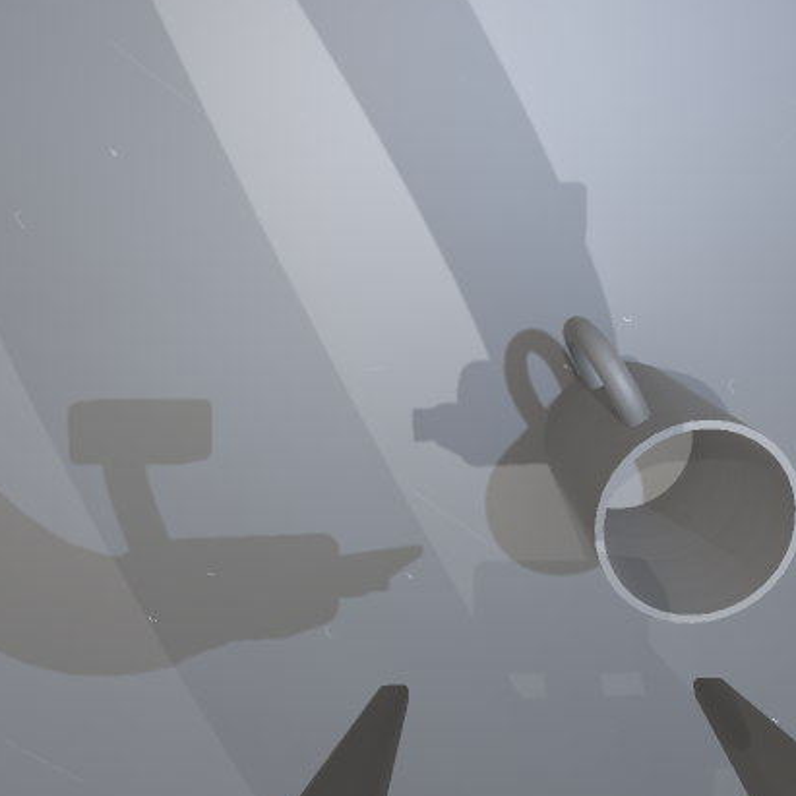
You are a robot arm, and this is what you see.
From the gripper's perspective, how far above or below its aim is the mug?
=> up by 0.3 cm
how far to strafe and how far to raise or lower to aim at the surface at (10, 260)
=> left by 21.1 cm, up by 10.7 cm
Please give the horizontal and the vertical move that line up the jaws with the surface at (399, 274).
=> left by 5.3 cm, up by 10.3 cm
